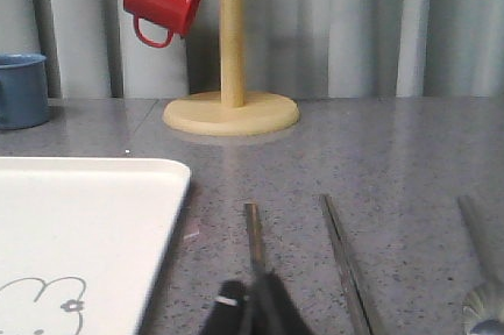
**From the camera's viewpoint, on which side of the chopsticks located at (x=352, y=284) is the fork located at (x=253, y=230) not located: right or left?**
right

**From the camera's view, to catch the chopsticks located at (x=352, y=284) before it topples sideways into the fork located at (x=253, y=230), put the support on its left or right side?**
left

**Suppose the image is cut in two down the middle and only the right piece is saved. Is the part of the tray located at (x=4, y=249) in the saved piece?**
no

